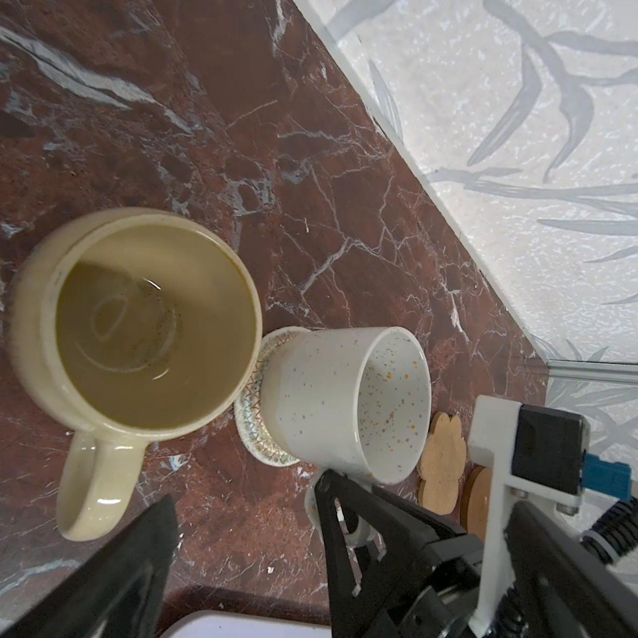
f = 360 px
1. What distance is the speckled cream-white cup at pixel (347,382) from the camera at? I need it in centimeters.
19.9 cm
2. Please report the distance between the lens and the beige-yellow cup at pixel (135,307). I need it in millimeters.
215 mm
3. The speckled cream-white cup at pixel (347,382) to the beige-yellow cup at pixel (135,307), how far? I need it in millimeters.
134 mm
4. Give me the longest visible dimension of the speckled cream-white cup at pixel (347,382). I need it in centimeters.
11.9 cm
